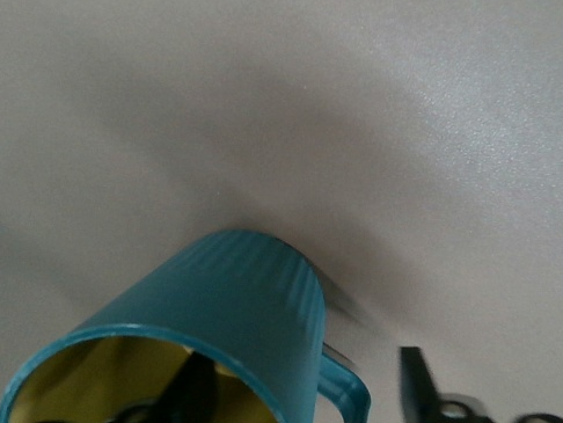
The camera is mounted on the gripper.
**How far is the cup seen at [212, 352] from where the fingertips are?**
about 6.5 cm

